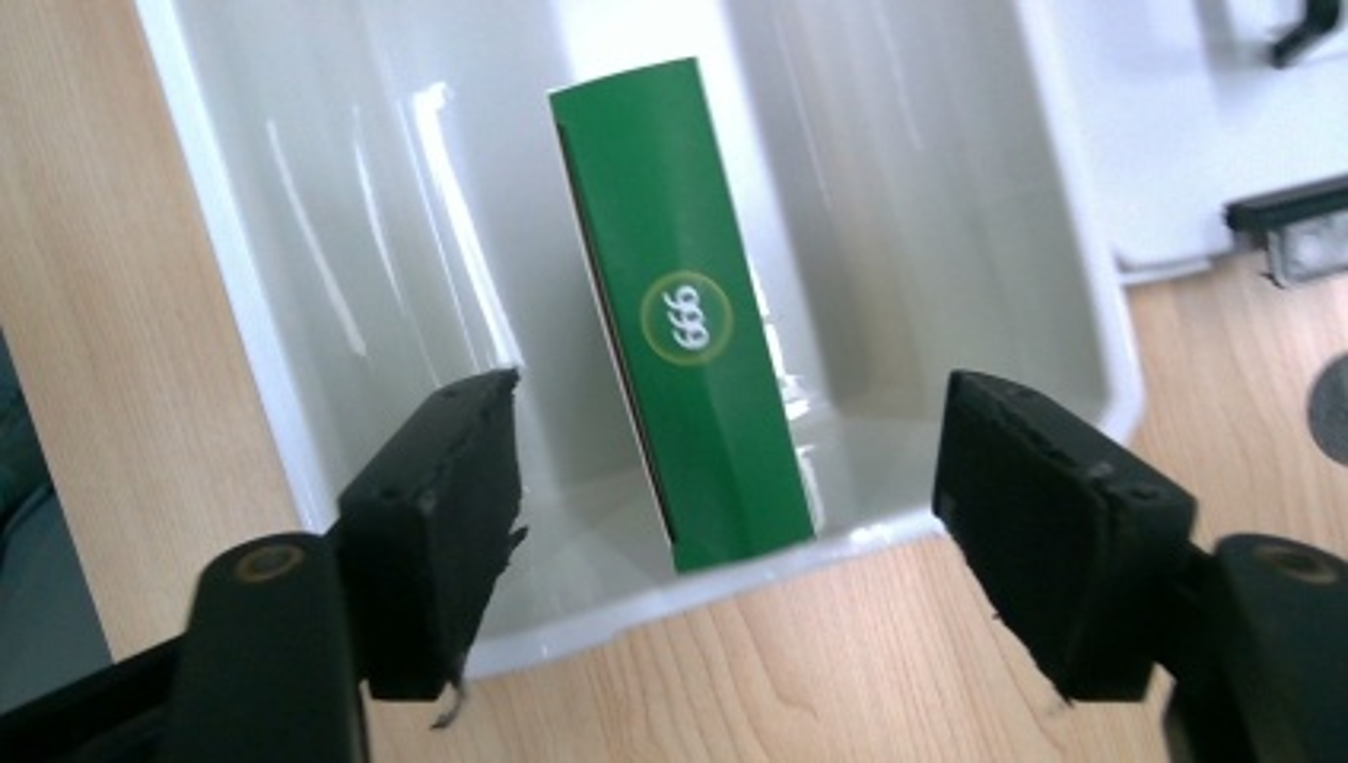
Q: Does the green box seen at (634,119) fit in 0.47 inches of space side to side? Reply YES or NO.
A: NO.
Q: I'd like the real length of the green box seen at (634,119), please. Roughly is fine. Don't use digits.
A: Four inches.
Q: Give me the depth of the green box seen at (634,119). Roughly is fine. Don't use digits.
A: Five inches.
